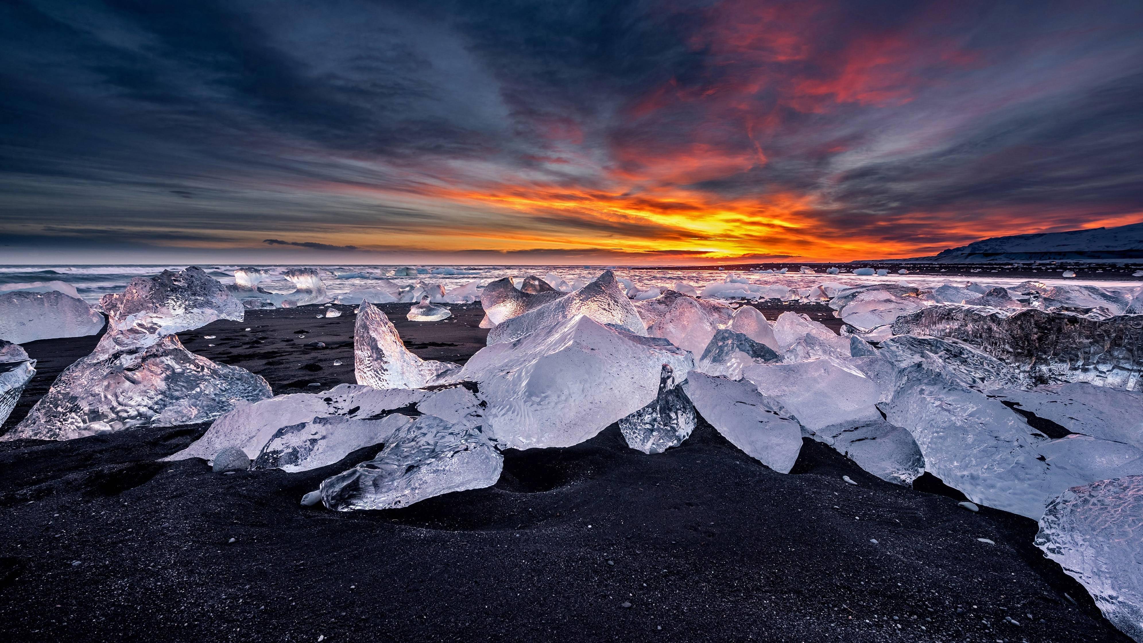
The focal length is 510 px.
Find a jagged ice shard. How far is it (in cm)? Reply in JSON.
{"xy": [146, 366], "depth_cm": 153.0}
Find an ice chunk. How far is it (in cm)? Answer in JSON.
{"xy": [296, 411], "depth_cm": 134.6}
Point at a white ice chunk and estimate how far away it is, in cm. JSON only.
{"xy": [568, 381], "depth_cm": 124.9}
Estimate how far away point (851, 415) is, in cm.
138.5
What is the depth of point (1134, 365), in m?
1.614
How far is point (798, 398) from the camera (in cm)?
146.0
